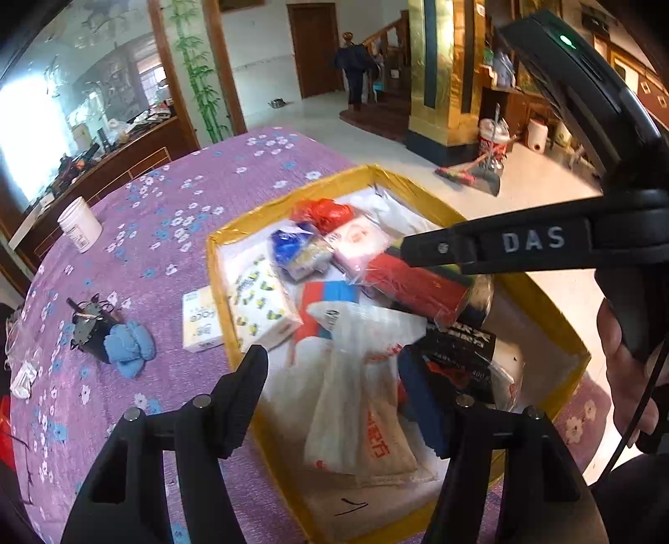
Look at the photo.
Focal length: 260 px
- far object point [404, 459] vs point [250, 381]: point [404, 459]
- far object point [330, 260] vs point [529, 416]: point [330, 260]
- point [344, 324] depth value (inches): 5.7
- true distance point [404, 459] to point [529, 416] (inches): 3.7
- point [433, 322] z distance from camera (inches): 6.3
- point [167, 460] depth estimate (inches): 5.9
